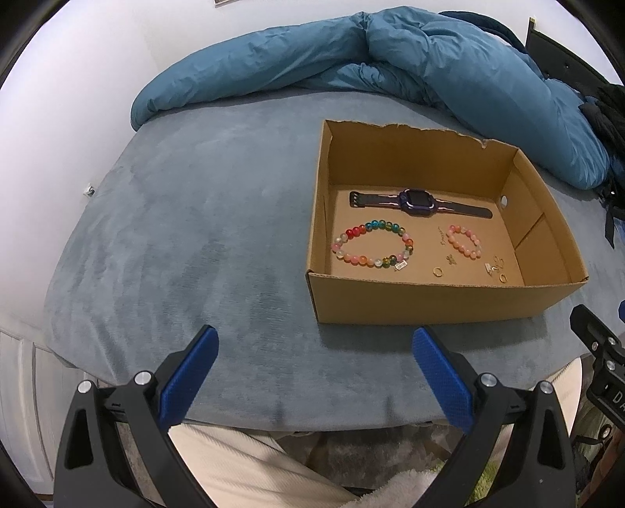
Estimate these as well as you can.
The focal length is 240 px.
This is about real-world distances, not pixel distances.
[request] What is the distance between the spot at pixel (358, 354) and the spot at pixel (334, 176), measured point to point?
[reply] Around 23.7 centimetres.
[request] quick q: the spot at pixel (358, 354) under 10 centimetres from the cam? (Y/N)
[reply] N
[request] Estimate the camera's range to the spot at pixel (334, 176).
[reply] 32.6 centimetres.
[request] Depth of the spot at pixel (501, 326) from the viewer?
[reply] Around 21.6 centimetres.
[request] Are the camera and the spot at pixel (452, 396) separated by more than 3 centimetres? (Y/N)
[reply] Y
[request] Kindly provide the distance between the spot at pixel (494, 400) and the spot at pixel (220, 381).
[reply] That's roughly 24.4 centimetres.
